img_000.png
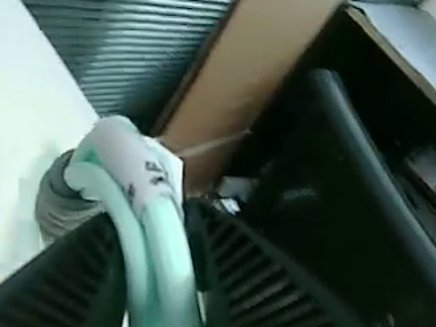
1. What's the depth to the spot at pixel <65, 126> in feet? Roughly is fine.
About 2 ft
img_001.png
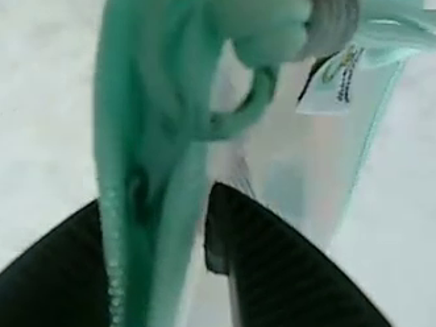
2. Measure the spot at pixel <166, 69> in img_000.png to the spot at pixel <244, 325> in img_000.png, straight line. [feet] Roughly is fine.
About 4 ft
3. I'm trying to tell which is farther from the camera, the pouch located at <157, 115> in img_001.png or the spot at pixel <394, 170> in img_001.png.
The spot at pixel <394, 170> in img_001.png
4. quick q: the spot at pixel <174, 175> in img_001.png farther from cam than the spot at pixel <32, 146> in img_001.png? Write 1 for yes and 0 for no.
0
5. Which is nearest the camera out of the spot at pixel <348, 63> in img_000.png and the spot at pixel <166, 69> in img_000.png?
The spot at pixel <166, 69> in img_000.png
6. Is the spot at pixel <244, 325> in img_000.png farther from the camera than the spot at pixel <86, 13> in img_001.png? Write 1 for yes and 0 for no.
0
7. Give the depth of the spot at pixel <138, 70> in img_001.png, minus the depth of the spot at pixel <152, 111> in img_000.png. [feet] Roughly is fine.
-4 ft
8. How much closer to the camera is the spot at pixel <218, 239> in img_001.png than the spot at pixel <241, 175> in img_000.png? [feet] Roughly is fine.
5 ft
